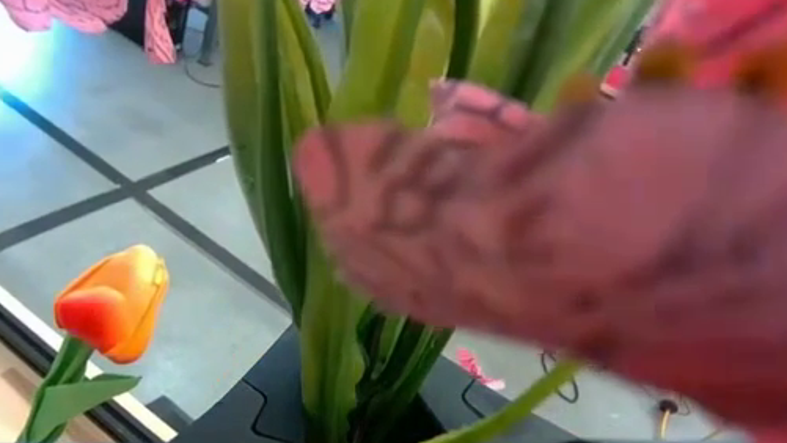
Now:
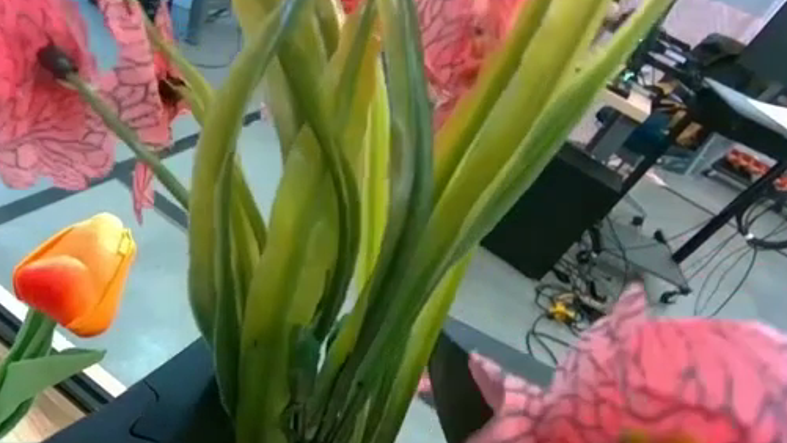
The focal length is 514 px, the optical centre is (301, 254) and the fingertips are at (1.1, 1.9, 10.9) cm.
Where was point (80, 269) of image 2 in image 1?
[119, 299]
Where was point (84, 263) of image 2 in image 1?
[122, 293]
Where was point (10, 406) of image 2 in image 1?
[45, 429]
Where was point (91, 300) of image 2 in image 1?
[129, 329]
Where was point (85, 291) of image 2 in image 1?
[123, 320]
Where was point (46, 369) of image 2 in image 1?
[81, 395]
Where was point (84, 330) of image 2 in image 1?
[121, 357]
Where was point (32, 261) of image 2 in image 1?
[72, 291]
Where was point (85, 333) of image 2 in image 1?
[122, 360]
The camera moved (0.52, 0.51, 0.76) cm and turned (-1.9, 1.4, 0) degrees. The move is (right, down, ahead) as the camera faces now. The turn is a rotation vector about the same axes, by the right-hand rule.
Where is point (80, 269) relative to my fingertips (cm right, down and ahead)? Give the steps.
In image 1: (119, 299)
Lens distortion: small
Corrected for the turn = (119, 299) rotated by (1.9, -1.4, 0) degrees = (105, 282)
Parallax in x = 105 - 80 = 25 px
Pixels from centre = 105 - 301 = -196 px
Depth = (focal length * move right - pixels from centre * move ahead) / parallax = (514 * 0.52 - (-196) * 0.76) / 25 = (267.28 - (-148.96)) / 25 = 416.24 / 25 = 16.6 cm
Right of the camera = (x - centre x) * depth / focal length = (80 - 301) * 16.6 / 514 = -7.1 cm
Down from the camera = (y - centre y) * depth / focal length = (269 - 254) * 16.6 / 514 = 0.5 cm
Offset = (right, down, depth) - fingertips = (-7.1, 0.5, 16.6) - (1.1, 1.9, 10.9) = (-8.2, -1.4, 5.7) cm
Between the fingers? no
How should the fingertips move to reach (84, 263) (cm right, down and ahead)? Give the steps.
In image 1: (122, 293)
Lens distortion: small
Corrected for the turn = (122, 293) rotated by (1.9, -1.4, 0) degrees = (108, 276)
Parallax in x = 108 - 84 = 24 px
Pixels from centre = 108 - 301 = -193 px
Depth = (focal length * move right - pixels from centre * move ahead) / parallax = (514 * 0.52 - (-193) * 0.76) / 24 = (267.28 - (-146.68)) / 24 = 413.96 / 24 = 17.2 cm
Right of the camera = (x - centre x) * depth / focal length = (84 - 301) * 17.2 / 514 = -7.3 cm
Down from the camera = (y - centre y) * depth / focal length = (263 - 254) * 17.2 / 514 = 0.3 cm
Offset = (right, down, depth) - fingertips = (-7.3, 0.3, 17.2) - (1.1, 1.9, 10.9) = (-8.4, -1.6, 6.3) cm
Between the fingers? no
